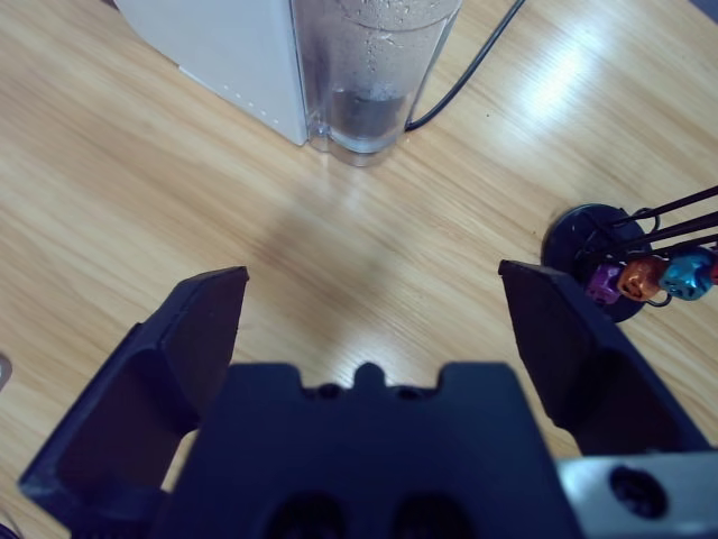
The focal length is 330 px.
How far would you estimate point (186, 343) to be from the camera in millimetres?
83

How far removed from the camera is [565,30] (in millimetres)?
332

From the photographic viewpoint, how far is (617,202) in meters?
0.32

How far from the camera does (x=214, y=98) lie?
11.13 inches

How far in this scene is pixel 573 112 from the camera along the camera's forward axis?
0.32m

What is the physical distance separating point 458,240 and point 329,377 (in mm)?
162

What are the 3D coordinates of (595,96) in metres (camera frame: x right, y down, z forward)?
(0.226, -0.189, 0.328)

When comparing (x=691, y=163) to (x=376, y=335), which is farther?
(x=691, y=163)

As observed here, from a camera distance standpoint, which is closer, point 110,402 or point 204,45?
point 110,402

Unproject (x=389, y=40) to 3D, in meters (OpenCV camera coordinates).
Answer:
(0.010, -0.115, 0.156)

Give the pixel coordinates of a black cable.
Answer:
(471, 66)

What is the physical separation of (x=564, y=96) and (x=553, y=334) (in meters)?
0.34

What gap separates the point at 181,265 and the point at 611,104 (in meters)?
0.43

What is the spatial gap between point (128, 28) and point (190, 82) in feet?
0.25

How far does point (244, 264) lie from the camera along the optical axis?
0.27m

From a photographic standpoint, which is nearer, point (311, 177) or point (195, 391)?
point (195, 391)

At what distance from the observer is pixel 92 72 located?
0.27 meters

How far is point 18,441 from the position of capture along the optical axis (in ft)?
0.78
